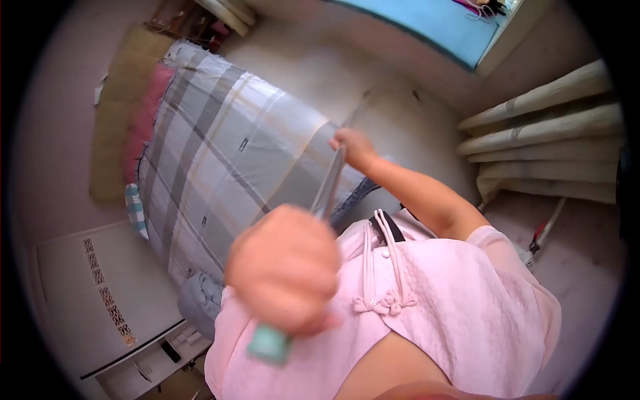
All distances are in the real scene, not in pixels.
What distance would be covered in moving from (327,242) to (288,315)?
5.6 cm

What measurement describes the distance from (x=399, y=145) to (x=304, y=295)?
1.358 m

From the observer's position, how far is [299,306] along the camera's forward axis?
89 millimetres

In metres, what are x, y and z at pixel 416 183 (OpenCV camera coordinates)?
(0.179, -0.019, 0.356)

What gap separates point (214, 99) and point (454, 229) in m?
1.271

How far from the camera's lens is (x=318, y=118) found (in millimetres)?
807

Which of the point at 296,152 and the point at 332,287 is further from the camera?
the point at 296,152

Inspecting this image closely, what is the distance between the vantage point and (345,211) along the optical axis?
81.5 centimetres

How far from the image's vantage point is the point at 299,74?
1.379 metres

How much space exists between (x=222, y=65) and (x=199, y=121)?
1.260ft

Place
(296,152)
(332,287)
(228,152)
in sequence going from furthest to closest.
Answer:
(228,152) > (296,152) > (332,287)

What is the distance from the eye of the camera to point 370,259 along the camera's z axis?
0.805 feet

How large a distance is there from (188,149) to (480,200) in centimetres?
182.7

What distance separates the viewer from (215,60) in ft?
3.254

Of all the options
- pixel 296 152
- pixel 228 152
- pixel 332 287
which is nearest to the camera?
pixel 332 287

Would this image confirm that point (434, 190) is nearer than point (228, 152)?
Yes

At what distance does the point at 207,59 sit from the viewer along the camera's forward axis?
99.9cm

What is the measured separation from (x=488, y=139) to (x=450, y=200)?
0.685 metres

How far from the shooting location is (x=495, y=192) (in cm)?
85.9

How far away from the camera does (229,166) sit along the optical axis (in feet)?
3.288

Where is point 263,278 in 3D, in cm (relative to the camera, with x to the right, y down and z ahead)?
(-3.1, 4.5, 10.0)

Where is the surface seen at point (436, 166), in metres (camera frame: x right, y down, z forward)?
(0.762, -0.184, 1.186)
